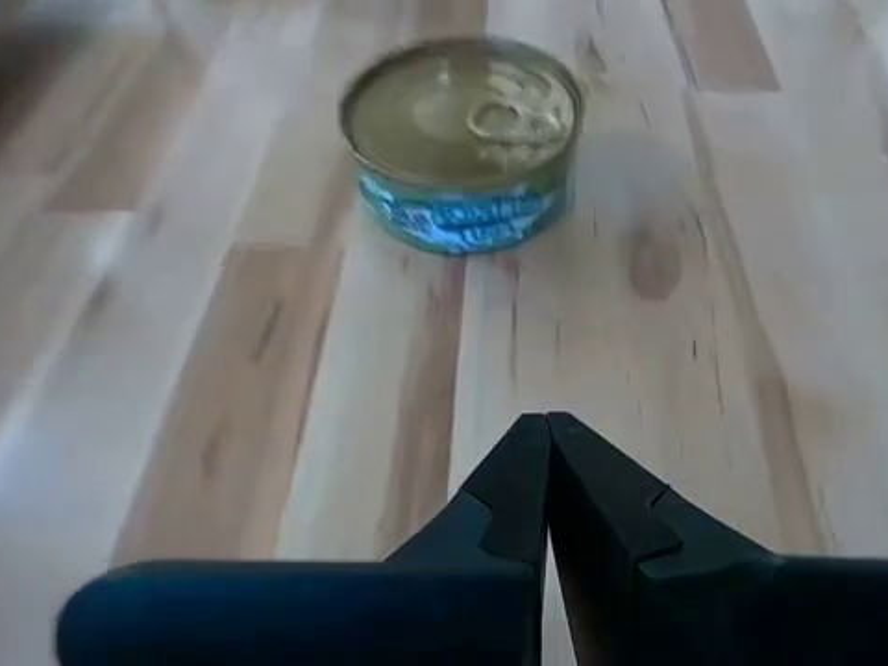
The estimated width of the can near (x=461, y=111) is 7.3 cm.
The camera depth at the can near (x=461, y=111) is 20.3 cm.
